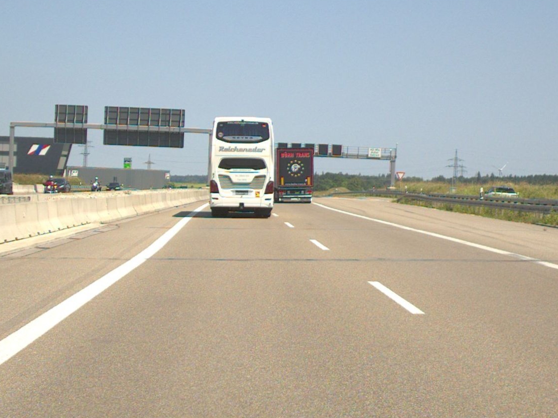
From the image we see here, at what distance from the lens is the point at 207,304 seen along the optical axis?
2056 centimetres

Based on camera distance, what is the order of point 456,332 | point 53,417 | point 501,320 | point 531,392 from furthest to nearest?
point 501,320 → point 456,332 → point 531,392 → point 53,417

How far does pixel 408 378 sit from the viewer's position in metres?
13.2

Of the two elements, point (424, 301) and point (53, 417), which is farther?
point (424, 301)

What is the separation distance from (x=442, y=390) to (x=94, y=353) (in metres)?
3.64

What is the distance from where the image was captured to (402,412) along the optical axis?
37.2ft

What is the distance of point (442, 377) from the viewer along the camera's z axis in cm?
1331

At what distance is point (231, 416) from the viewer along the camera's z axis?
11000 mm

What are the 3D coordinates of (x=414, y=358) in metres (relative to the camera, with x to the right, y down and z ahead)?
(1.17, 1.28, 14.69)

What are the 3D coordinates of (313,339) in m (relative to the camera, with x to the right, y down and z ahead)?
(0.33, 1.25, 16.35)

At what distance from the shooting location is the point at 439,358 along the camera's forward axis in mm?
14741

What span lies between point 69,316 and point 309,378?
6.08 metres

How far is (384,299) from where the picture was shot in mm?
21693

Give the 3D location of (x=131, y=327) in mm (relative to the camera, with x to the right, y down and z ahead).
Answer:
(-1509, 1203, 17388)

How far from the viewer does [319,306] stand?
20146 millimetres

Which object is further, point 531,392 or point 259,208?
point 259,208

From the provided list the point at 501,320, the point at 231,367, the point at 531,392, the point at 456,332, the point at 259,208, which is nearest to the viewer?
the point at 531,392

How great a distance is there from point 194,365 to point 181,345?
164 centimetres

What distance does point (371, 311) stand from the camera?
64.6 feet

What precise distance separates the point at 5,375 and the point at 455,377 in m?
3.52

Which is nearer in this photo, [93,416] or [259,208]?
[93,416]

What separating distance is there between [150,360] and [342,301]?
7.03 m

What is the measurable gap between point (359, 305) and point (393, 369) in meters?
6.82
